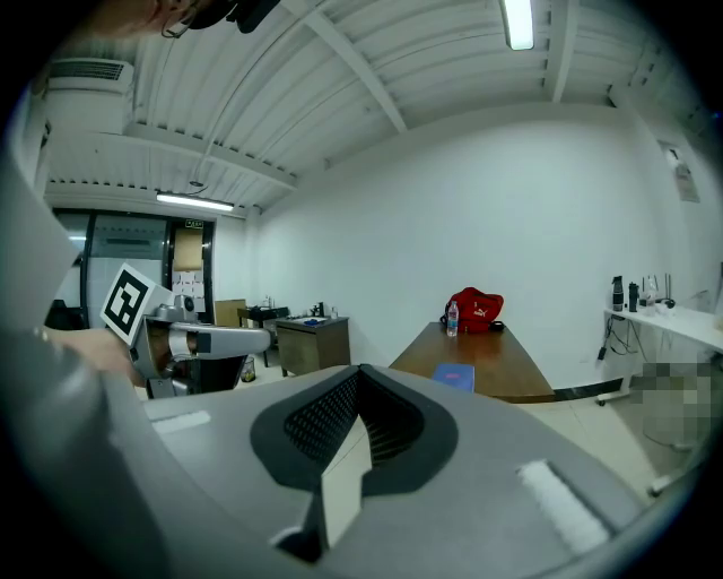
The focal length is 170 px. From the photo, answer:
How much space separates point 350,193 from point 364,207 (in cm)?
28.9

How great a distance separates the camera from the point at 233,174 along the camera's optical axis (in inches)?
80.30

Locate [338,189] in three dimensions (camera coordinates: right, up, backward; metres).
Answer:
(-0.299, 1.194, -1.952)

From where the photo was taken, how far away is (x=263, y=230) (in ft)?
9.904

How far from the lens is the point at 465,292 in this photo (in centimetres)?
114.5

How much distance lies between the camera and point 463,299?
112.1 centimetres

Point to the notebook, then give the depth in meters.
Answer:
[455,378], 0.512 meters

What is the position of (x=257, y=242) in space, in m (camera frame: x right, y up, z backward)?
(-2.170, 0.884, -3.144)

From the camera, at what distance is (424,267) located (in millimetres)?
1434

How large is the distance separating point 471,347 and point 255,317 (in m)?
2.629

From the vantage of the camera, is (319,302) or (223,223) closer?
(319,302)

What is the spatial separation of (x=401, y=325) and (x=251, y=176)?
10.100 feet

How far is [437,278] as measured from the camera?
1375mm

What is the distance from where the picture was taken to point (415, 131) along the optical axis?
1.388m

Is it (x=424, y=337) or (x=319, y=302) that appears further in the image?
(x=319, y=302)

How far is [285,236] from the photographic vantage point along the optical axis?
8.443 feet

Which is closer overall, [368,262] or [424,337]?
[424,337]

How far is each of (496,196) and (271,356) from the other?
3556 millimetres
